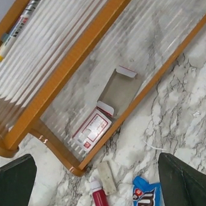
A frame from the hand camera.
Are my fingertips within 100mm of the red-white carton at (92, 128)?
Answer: no
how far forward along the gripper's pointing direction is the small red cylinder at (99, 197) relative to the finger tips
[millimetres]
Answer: ~80mm
